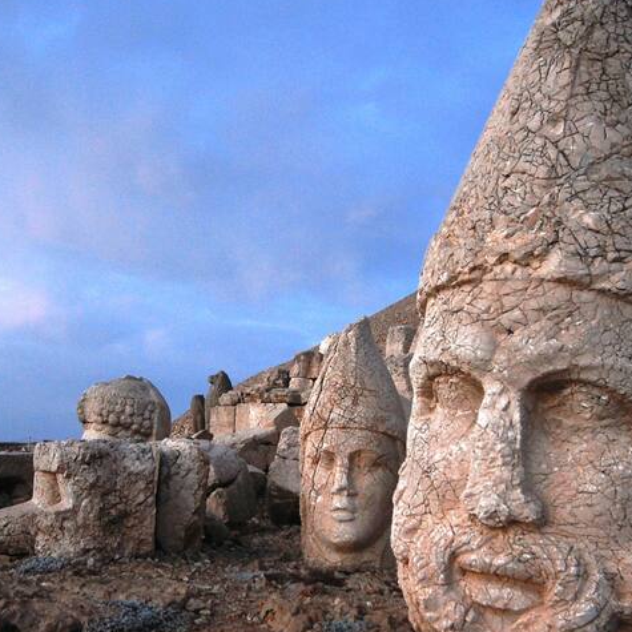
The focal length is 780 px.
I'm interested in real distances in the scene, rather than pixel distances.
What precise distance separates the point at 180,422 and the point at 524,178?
22.3 metres

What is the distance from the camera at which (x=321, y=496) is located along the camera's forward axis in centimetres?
638

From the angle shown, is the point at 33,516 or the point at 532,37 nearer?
the point at 532,37

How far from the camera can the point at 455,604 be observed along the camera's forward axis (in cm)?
299

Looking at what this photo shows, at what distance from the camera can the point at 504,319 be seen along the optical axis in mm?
3163

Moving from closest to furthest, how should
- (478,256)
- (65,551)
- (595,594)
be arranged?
(595,594), (478,256), (65,551)

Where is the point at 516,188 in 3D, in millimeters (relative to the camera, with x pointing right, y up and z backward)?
(827, 526, -3288)

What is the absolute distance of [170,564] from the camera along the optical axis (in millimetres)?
6461

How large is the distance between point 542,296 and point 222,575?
4.04 meters

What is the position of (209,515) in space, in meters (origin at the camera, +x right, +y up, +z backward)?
(-1.12, -2.09, -8.03)

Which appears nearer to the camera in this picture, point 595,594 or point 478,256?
point 595,594

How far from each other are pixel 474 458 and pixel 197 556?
174 inches

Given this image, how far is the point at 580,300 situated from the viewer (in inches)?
122

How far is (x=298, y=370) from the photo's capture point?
59.7ft

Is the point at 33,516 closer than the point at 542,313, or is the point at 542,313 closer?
the point at 542,313

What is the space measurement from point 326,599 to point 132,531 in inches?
90.5

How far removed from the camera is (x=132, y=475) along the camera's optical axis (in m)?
6.64

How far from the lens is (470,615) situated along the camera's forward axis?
2.99 metres

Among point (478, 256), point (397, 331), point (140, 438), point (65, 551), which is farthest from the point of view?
point (397, 331)

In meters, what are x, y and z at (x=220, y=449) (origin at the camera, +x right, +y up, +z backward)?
(-1.07, -1.48, -8.58)

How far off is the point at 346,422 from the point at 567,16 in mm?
3657

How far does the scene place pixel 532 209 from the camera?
3226 mm

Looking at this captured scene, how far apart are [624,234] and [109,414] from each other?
5.92 m
